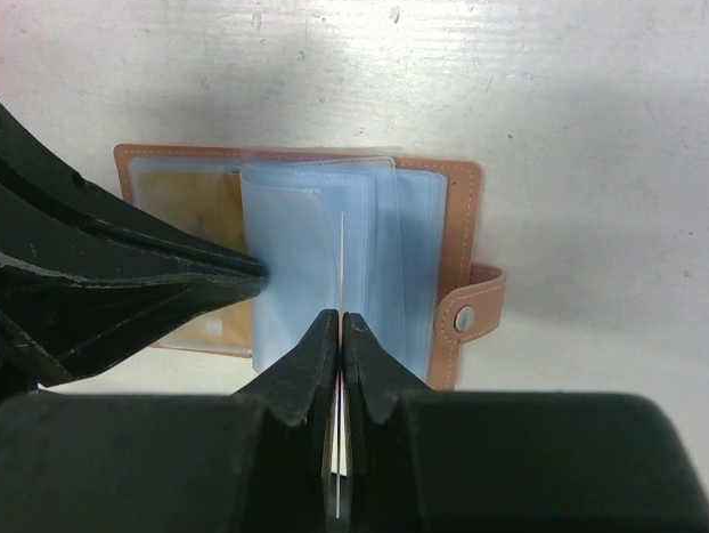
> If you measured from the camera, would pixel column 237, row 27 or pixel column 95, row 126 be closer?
Pixel column 237, row 27
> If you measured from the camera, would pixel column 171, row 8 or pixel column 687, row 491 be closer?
Pixel column 687, row 491
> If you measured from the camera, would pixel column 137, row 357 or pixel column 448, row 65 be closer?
Pixel column 448, row 65
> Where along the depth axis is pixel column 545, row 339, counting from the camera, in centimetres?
18.7 cm
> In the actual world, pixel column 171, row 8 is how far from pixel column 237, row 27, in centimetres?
2.9 cm
